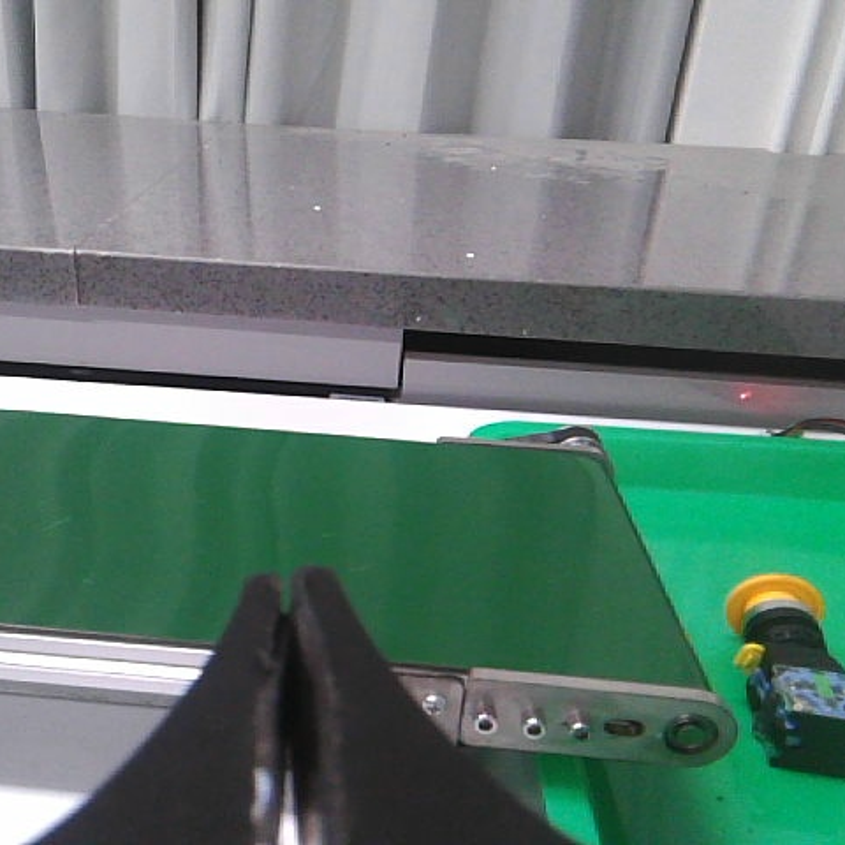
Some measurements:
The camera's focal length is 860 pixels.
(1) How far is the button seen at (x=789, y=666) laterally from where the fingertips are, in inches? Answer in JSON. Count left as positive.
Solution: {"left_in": -7.0}
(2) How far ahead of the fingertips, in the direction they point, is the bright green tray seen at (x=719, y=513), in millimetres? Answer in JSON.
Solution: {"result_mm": 296}
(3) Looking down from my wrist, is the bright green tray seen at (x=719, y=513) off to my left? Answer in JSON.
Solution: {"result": false}
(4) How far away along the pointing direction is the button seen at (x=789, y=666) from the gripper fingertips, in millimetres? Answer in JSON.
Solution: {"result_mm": 160}
